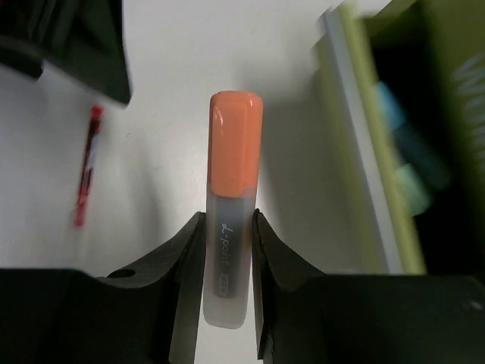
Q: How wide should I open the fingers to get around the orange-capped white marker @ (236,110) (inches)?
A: 0.9 inches or so.
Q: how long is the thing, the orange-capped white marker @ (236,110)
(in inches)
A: It comes to about 4.4 inches.
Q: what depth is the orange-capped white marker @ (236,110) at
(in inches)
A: Its depth is about 4.9 inches.
